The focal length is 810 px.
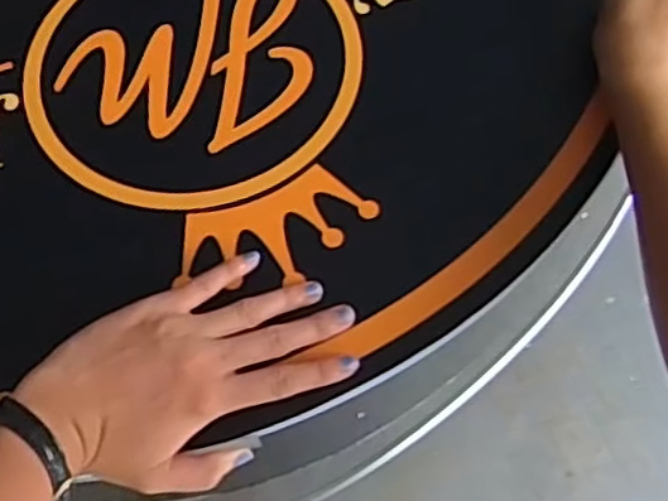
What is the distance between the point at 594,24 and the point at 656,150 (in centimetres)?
14.0

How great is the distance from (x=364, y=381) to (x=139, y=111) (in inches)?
9.49

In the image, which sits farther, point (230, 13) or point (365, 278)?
point (230, 13)

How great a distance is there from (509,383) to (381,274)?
0.185 metres

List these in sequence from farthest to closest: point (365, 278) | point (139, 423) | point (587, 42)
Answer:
point (587, 42)
point (365, 278)
point (139, 423)

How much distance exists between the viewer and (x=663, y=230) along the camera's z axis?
0.430m

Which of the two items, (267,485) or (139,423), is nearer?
(139,423)

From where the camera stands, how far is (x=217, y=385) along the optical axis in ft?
1.447

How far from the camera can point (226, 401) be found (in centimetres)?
44.3

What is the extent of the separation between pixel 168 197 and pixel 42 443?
17.8 cm

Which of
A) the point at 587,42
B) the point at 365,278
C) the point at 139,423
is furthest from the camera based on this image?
the point at 587,42

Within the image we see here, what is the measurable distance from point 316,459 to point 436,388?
10.6cm

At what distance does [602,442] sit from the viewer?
2.031ft

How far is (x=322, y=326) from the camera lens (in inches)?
18.70

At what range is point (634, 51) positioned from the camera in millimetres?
522

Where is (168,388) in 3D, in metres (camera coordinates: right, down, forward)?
(-0.088, 0.072, 0.441)

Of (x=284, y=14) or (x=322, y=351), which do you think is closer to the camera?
(x=322, y=351)

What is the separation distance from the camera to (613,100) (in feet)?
1.705

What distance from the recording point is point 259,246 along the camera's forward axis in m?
0.508

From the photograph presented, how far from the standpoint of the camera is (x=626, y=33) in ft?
1.734

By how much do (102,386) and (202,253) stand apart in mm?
112

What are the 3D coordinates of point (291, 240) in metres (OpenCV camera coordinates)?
(-0.027, -0.007, 0.510)

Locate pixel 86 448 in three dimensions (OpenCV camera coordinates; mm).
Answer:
(-125, 99, 421)
